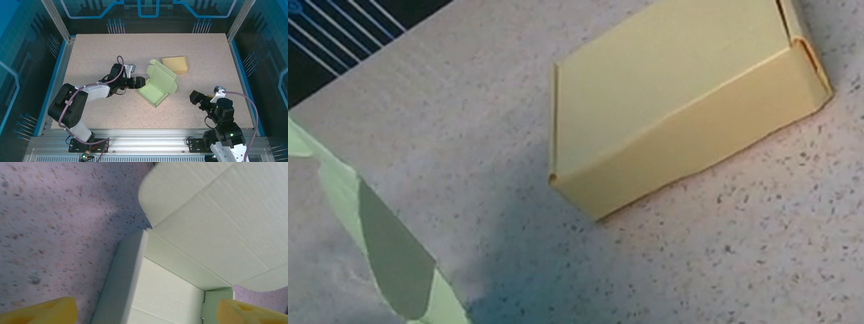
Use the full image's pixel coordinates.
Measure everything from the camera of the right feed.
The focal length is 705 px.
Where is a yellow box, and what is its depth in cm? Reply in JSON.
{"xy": [681, 82], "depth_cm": 35.6}
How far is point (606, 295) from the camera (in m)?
0.370
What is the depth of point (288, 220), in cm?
65.7
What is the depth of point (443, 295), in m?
0.234
